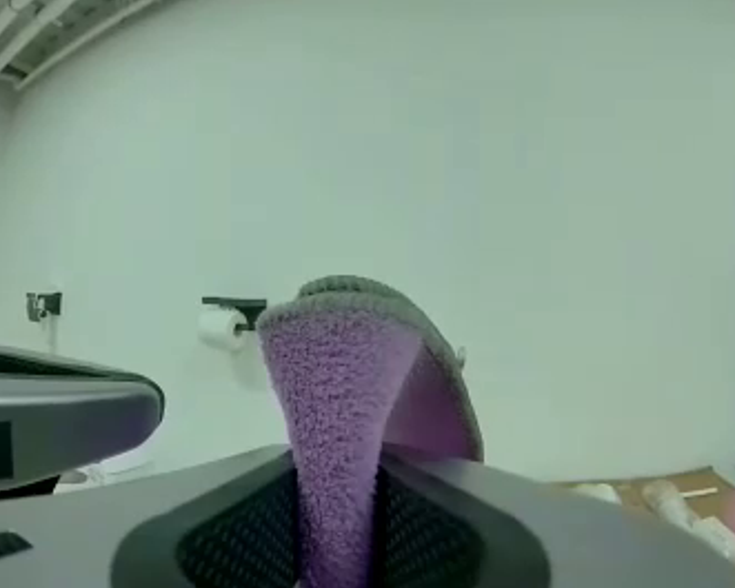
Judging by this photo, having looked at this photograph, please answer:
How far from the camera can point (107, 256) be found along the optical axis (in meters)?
1.110

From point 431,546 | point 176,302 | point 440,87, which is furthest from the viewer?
point 176,302

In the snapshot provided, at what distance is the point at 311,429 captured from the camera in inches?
3.24

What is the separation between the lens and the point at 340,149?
0.903m

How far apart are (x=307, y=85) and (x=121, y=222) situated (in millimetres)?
885

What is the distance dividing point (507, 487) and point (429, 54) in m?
1.091

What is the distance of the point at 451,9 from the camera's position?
0.839 m

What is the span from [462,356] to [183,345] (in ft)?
2.827

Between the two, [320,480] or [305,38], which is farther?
[305,38]

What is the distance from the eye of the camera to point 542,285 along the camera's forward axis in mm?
781

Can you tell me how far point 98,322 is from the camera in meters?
1.114

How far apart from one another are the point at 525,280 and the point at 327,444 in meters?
0.817

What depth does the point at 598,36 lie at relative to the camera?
0.741 meters

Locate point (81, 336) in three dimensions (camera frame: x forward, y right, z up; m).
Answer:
(1.140, -1.209, -0.194)

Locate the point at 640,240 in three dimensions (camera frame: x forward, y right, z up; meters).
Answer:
(0.726, 0.695, 0.127)

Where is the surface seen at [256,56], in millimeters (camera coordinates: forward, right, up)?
(983, -381, 838)

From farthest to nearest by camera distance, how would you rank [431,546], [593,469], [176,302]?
[176,302] > [593,469] > [431,546]

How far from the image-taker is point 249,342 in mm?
951

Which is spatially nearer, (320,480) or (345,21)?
(320,480)

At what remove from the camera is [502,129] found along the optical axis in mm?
807

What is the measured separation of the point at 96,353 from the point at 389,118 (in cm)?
140.1

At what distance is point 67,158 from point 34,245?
1.627 feet

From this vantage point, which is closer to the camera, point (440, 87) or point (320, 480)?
point (320, 480)
